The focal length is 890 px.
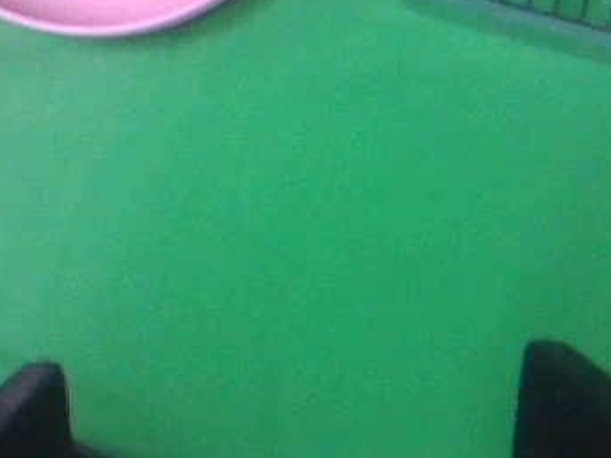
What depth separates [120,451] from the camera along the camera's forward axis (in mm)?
387

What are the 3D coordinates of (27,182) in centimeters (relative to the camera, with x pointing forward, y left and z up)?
(40.4, 12.7, 2.1)

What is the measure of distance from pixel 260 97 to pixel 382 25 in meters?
0.061

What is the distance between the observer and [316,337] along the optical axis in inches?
14.91

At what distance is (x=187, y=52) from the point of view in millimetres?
398

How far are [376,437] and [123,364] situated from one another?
11.3 cm

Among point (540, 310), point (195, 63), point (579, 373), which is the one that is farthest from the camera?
point (195, 63)

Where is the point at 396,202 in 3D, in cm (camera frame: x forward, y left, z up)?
(37.9, -3.9, 1.1)

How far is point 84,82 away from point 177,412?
0.505 ft

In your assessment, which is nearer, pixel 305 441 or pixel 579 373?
pixel 579 373

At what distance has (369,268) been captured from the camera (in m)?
0.378

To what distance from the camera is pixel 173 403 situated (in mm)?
385

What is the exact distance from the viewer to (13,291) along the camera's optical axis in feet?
1.314

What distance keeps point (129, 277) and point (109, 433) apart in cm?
6.8

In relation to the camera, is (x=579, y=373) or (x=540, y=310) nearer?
(x=579, y=373)

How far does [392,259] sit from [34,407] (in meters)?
0.281

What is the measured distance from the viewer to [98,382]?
0.391 meters

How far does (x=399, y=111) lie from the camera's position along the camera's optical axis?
15.04 inches

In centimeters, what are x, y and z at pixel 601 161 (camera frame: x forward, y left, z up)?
(36.8, -12.0, 2.8)

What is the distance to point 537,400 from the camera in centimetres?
11.2

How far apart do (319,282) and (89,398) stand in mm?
113

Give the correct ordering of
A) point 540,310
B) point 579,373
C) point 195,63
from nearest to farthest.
1. point 579,373
2. point 540,310
3. point 195,63
